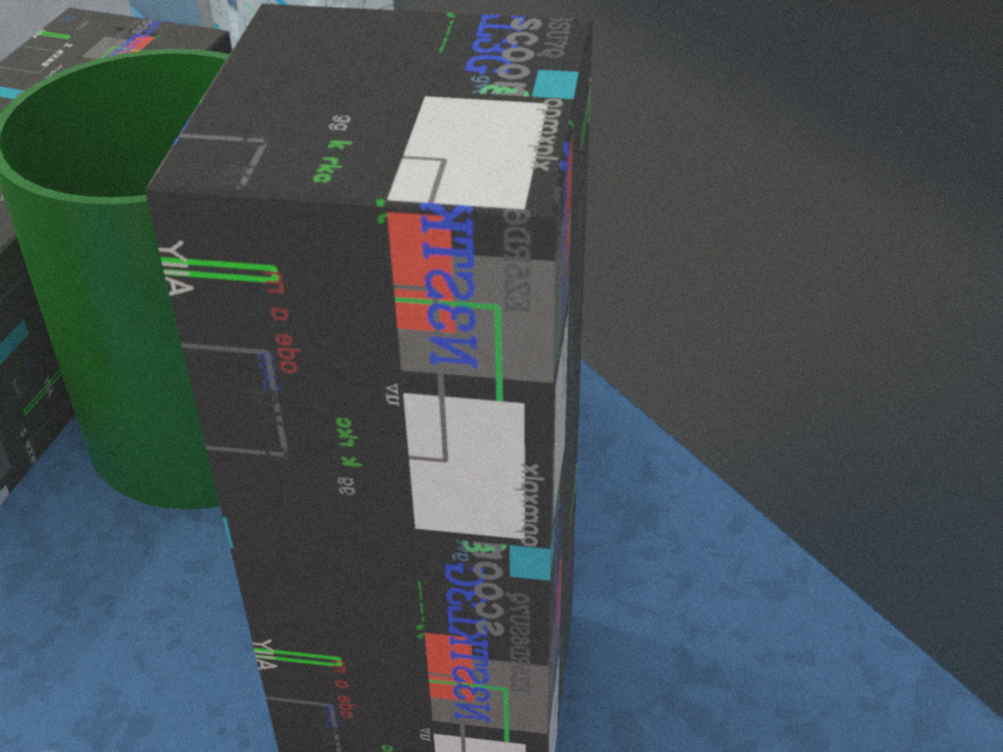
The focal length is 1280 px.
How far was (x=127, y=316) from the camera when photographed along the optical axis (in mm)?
349

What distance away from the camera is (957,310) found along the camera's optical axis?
1.452 feet

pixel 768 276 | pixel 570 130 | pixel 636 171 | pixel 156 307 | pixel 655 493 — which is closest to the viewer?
pixel 570 130

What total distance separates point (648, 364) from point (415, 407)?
40.5cm

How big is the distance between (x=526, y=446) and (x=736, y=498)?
18.5 cm

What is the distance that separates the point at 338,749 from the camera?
1.012 feet

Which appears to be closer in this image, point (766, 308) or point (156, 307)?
point (156, 307)

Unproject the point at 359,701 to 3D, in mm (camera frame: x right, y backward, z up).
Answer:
(-33, -293, -75)

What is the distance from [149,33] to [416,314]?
31.4 cm

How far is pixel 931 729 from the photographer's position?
33.8 centimetres

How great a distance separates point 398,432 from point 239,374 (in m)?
0.030

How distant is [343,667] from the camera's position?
11.23 inches

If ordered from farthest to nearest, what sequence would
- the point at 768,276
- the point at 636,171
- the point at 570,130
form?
the point at 636,171 → the point at 768,276 → the point at 570,130

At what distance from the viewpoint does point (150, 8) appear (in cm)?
250.6

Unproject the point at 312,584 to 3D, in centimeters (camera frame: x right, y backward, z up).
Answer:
(-4.0, -26.7, -4.4)

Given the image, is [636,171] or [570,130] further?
[636,171]

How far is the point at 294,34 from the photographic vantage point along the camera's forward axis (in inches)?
9.52

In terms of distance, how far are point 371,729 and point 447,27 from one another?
0.162 metres

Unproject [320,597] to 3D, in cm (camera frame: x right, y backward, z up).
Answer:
(-3.8, -26.9, -4.7)

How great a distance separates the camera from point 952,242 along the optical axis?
0.432 meters

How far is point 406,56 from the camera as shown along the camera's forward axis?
9.24 inches

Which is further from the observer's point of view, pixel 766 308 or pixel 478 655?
pixel 766 308

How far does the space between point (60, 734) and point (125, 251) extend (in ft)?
0.426
